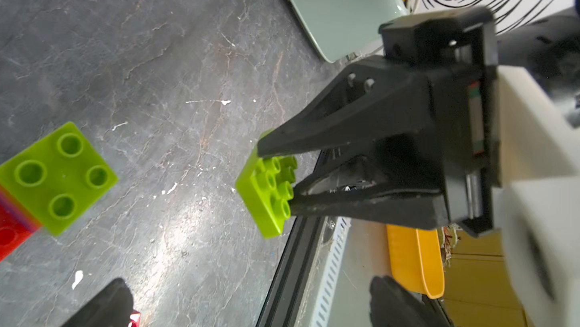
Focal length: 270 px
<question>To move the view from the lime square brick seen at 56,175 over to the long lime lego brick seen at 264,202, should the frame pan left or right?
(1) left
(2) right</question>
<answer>(2) right</answer>
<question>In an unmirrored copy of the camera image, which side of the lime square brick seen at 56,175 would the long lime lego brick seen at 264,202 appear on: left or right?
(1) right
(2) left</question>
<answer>(1) right</answer>
